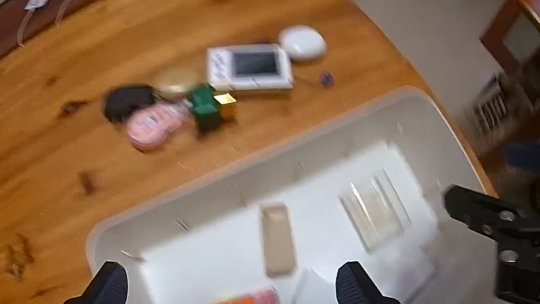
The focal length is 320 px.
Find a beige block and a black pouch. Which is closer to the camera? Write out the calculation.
Beige block: pixel (276, 240), depth ≈ 24.7 cm
Black pouch: pixel (127, 100), depth ≈ 32.1 cm
Compare the depths: 24.7 < 32.1
Answer: beige block
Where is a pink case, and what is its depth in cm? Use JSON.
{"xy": [153, 125], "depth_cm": 31.6}
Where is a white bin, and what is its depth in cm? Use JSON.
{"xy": [175, 219], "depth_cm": 25.6}
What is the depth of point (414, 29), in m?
1.122
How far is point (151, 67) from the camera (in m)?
0.362
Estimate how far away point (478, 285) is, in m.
0.230
